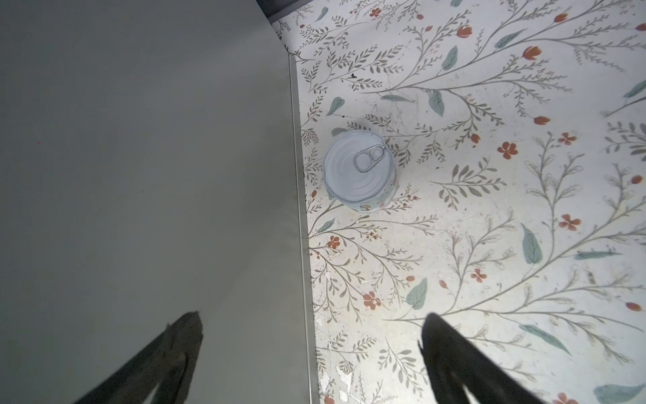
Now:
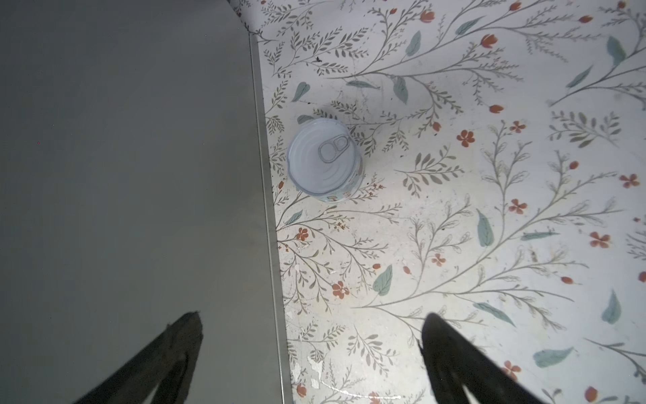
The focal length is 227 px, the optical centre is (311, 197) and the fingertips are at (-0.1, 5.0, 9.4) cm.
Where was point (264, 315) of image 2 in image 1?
[292, 321]
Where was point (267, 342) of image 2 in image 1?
[294, 349]
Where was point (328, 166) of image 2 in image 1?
[363, 175]
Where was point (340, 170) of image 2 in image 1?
[375, 180]
